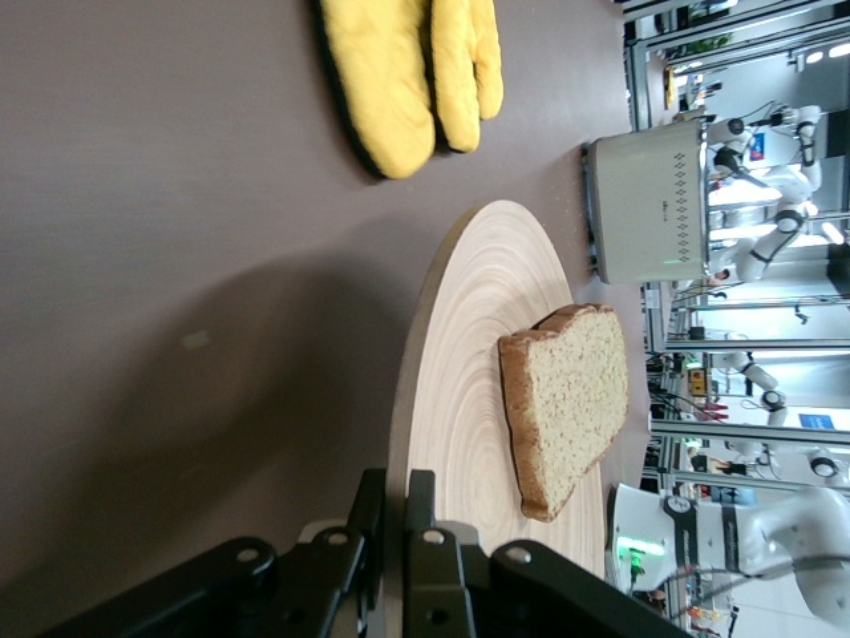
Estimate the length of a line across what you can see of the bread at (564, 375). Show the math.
Real span: about 10.3 cm
Edges: (556, 312), (578, 479)
Span in the image = sqrt((578 - 556)^2 + (479 - 312)^2) = 168 px
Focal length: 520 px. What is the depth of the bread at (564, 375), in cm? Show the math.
Distance = focal length * real span / span in the image = 520 * 10.3 / 168 = 31.9 cm
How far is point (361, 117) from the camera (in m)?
0.276
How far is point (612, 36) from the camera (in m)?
1.183
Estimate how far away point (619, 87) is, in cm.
124.8
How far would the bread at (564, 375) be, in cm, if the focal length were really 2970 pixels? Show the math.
Distance = focal length * real span / span in the image = 2970 * 10.3 / 168 = 182.1 cm
